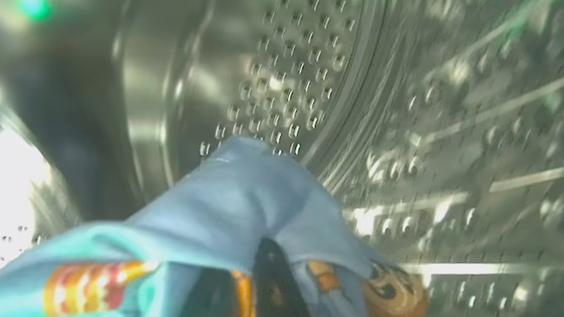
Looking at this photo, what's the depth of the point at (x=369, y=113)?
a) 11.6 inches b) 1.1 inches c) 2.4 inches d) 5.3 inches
a
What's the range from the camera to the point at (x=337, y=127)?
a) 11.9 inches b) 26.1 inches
a
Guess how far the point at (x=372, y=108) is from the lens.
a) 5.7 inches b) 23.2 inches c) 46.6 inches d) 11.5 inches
d
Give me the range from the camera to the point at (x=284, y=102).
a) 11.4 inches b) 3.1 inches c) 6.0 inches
a
